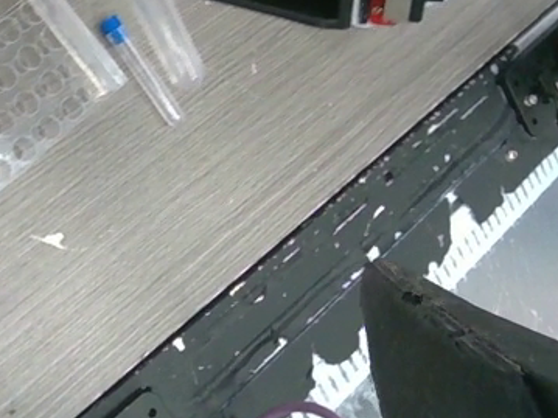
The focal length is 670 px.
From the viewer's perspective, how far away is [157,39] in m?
0.446

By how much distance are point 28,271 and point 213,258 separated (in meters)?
0.129

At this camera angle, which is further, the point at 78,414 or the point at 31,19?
the point at 78,414

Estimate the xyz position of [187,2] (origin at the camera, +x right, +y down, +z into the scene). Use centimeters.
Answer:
(-6.5, -14.4, 46.1)

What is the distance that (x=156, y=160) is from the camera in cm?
44.6

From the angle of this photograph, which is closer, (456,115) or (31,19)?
(31,19)

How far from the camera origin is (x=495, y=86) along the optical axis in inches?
24.81

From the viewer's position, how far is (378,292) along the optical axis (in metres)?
0.142

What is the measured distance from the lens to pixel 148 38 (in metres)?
0.442

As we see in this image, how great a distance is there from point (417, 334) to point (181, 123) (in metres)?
0.358

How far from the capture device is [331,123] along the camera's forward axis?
1.733 feet

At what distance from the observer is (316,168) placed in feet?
1.706

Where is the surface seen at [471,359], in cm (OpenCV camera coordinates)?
(2.6, 2.1, 9.9)

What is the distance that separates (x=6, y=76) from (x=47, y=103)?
2.9cm

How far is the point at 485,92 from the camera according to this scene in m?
0.624

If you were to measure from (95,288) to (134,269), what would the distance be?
29 mm

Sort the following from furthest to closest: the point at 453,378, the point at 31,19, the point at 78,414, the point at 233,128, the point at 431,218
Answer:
the point at 431,218, the point at 233,128, the point at 78,414, the point at 31,19, the point at 453,378

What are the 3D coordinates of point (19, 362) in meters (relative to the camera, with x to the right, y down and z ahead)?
(-0.158, 0.094, 0.393)

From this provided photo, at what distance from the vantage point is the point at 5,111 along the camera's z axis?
1.253ft

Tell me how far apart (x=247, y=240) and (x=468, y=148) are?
0.771ft

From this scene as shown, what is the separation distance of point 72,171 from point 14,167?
37 millimetres

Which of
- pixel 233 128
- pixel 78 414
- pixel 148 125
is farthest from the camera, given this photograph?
pixel 233 128

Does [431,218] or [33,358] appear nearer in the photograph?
[33,358]
